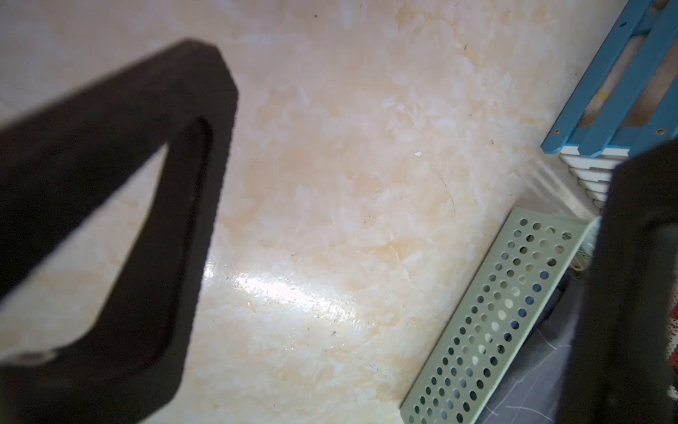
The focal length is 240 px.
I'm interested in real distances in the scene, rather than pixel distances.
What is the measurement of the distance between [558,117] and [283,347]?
0.35m

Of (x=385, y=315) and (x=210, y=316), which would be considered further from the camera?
(x=385, y=315)

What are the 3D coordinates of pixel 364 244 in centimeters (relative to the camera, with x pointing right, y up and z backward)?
(2.3, -2.7, -21.3)

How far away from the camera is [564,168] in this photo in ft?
0.92

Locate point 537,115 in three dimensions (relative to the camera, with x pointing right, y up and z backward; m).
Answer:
(0.200, 0.091, -0.243)

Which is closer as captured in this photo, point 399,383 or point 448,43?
point 448,43

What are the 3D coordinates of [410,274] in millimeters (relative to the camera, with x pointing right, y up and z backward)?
(71, -58, -241)

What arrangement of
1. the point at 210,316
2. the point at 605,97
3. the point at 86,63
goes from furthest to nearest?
the point at 605,97
the point at 210,316
the point at 86,63

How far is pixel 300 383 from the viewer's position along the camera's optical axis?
229mm

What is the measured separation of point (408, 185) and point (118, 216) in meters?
0.21

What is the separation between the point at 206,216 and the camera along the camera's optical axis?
0.227 feet

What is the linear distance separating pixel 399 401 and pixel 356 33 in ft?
1.15

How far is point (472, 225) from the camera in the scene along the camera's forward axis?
0.25 metres

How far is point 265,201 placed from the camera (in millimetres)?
172

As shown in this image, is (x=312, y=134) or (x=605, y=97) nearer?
(x=312, y=134)

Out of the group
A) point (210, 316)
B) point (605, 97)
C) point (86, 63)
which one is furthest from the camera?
point (605, 97)

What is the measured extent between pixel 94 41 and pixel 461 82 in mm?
244

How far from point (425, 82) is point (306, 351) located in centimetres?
24.2

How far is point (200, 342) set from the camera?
0.18 metres

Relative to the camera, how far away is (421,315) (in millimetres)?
262

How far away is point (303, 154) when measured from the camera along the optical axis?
0.17 metres

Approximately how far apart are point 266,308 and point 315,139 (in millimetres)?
132

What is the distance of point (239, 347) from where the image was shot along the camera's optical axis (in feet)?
0.65
